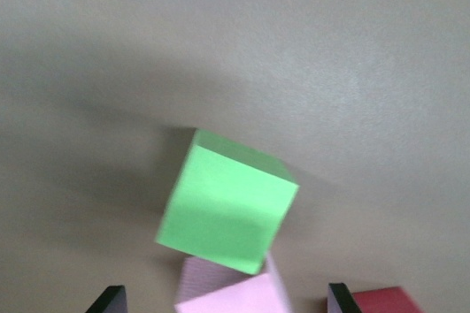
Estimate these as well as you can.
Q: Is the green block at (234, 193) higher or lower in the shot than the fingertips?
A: higher
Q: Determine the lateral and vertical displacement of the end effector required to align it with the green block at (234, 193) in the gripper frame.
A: 0.1 inches right, then 1.6 inches up
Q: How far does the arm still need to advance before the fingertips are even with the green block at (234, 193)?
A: 1.1 inches
